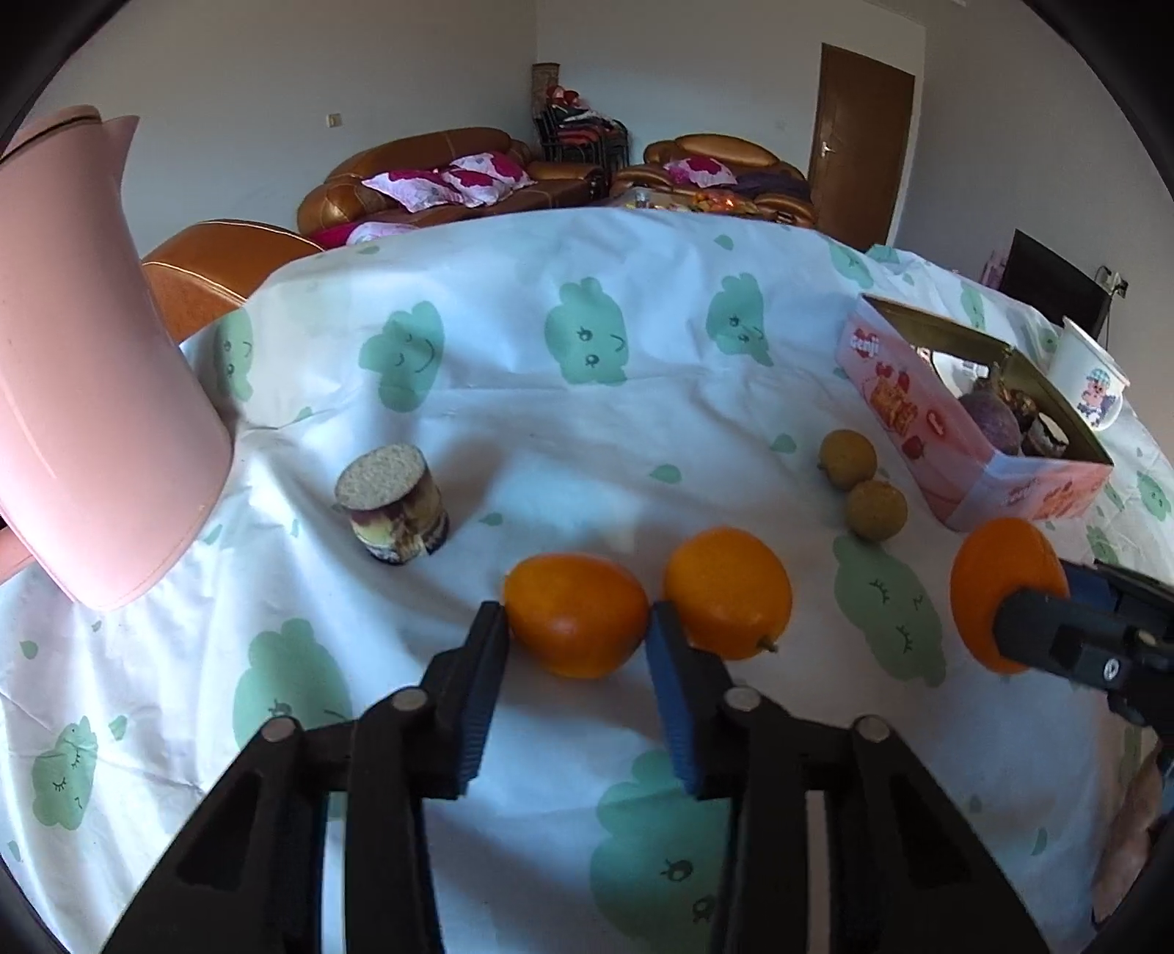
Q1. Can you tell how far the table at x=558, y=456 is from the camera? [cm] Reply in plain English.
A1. The distance from the camera to the table at x=558, y=456 is 17.7 cm.

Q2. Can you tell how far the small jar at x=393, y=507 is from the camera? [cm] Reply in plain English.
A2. The distance from the camera to the small jar at x=393, y=507 is 12.8 cm.

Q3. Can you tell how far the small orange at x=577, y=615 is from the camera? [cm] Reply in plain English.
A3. The distance from the camera to the small orange at x=577, y=615 is 10.4 cm.

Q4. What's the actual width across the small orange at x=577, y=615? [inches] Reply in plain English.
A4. The small orange at x=577, y=615 has a width of 1.4 in.

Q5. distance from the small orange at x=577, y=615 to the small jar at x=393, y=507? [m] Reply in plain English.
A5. From the small orange at x=577, y=615 to the small jar at x=393, y=507 it is 0.065 m.

